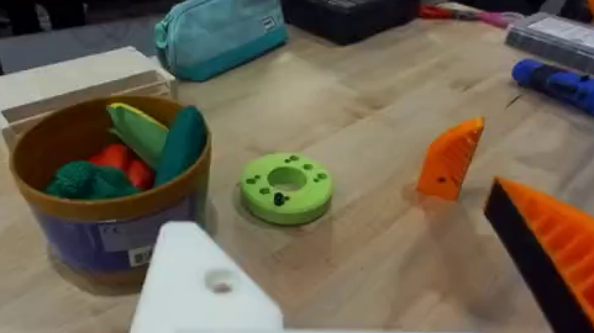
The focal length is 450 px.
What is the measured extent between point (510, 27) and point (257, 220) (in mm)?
631

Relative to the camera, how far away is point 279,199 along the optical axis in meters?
0.40

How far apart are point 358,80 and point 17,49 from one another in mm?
1167

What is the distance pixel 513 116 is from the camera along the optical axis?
59.9 cm

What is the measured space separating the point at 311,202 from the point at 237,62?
324mm

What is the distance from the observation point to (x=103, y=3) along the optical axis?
1.41m

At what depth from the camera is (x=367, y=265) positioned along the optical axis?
0.38m

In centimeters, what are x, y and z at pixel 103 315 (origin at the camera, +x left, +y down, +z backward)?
(13.9, 10.7, -31.7)

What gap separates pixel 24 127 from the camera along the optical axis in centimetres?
42.9

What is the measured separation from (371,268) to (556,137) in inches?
13.43

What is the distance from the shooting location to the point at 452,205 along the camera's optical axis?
44.5 cm

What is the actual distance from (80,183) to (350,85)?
426mm

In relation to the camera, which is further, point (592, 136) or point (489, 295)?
point (592, 136)

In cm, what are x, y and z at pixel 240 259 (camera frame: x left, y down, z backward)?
(4.7, 7.7, -36.8)

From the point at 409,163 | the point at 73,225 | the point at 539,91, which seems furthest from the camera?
the point at 539,91

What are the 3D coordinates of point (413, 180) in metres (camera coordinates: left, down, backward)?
(-0.120, 0.015, -0.471)

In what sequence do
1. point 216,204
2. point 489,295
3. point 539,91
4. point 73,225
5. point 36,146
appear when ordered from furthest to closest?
point 539,91
point 216,204
point 489,295
point 36,146
point 73,225

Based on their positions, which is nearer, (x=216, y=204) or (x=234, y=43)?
(x=216, y=204)

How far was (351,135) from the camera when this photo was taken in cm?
53.5

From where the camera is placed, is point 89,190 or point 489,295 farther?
point 489,295

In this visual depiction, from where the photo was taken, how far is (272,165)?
0.44m

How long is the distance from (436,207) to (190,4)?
1.327 feet

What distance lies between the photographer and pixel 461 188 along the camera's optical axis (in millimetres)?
449
